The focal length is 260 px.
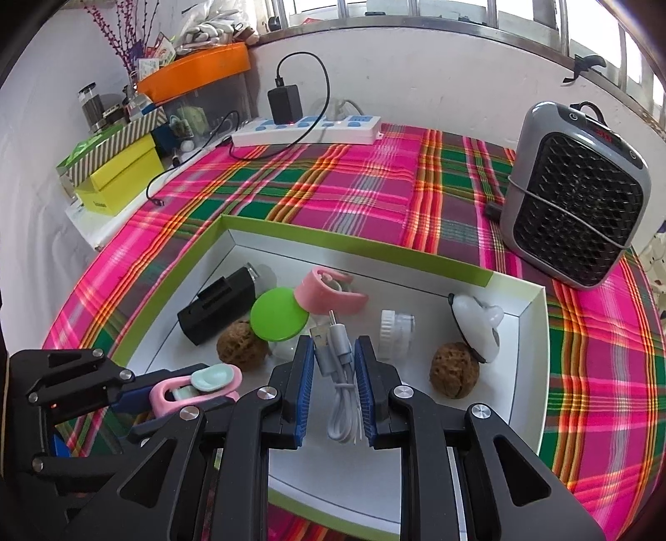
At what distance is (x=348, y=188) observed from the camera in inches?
9.98

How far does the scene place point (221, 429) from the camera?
64 millimetres

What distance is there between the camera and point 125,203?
343 millimetres

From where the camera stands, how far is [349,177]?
0.27 meters

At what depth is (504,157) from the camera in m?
0.30

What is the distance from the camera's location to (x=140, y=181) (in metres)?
0.36

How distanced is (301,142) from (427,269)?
1.020 feet

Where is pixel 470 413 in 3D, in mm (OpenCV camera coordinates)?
(44, 42, 63)

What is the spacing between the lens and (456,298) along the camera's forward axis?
0.425ft

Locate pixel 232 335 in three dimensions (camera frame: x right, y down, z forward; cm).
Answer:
(-5.3, 3.1, 13.0)

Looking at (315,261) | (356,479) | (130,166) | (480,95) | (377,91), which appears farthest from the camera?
(377,91)

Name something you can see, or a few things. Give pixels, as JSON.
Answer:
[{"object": "grey cable", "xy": [339, 366]}]

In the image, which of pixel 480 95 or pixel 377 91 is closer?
pixel 480 95

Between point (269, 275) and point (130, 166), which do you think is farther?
point (130, 166)

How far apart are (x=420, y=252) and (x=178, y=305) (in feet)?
0.57

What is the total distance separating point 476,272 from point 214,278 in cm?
19.0

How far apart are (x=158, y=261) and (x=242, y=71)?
1.540 feet

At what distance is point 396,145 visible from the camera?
319 millimetres
